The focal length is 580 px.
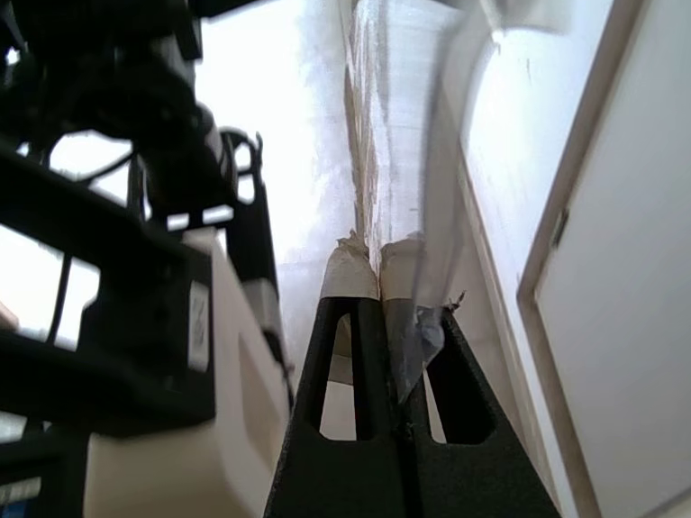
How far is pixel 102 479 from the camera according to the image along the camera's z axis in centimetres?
21.8

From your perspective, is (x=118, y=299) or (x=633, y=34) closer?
(x=118, y=299)

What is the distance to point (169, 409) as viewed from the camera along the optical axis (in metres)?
0.213

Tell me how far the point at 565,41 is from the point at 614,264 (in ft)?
1.088

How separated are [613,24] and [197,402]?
2.500 feet

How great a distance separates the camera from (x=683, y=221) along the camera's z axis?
0.669m

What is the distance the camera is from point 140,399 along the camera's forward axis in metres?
0.207

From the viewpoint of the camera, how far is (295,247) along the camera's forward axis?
166.6 centimetres

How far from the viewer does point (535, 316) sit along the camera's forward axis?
1.226m

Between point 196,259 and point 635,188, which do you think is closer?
point 196,259

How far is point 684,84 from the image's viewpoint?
64.3 centimetres

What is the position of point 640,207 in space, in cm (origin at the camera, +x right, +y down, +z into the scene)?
(37.8, -6.5, 75.9)

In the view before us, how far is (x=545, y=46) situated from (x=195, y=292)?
2.771 ft

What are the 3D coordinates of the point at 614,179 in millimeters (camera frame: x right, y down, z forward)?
(374, -110, 824)

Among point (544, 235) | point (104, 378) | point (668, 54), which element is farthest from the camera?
point (544, 235)

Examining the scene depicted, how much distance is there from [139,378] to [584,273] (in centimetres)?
88.3

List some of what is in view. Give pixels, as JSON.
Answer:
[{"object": "card", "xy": [394, 93]}]

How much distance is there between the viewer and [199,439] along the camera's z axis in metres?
0.220
